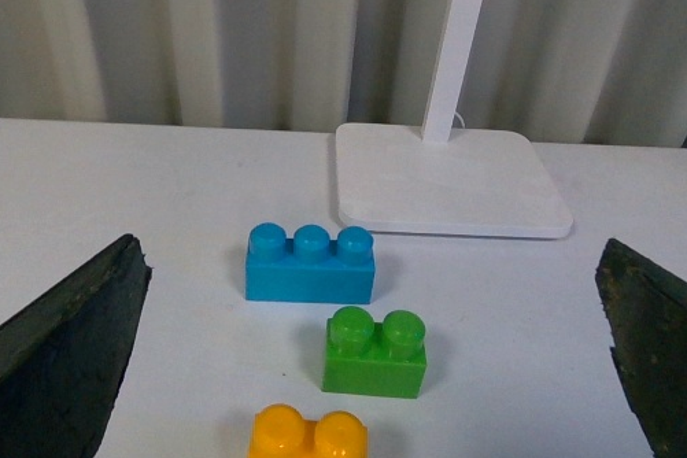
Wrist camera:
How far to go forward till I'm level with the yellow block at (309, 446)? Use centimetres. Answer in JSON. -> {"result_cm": 9.1}
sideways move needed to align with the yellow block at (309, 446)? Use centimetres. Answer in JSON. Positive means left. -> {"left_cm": 1.3}
